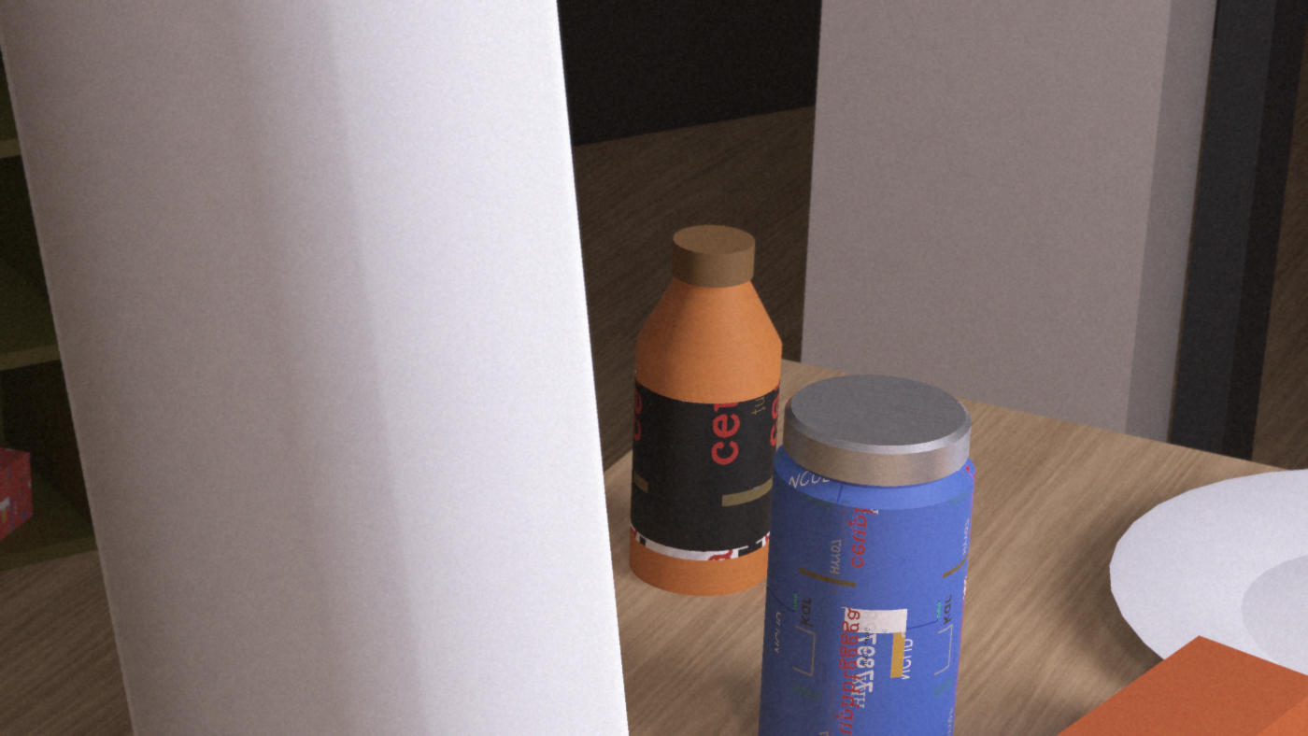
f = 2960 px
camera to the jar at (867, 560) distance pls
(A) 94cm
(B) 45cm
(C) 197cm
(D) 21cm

A

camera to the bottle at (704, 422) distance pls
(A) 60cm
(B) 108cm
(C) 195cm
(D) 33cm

B

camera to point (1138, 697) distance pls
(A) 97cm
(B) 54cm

A

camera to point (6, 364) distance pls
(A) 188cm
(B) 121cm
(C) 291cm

C

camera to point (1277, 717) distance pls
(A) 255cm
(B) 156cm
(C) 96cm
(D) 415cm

C

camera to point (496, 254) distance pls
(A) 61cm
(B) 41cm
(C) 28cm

B

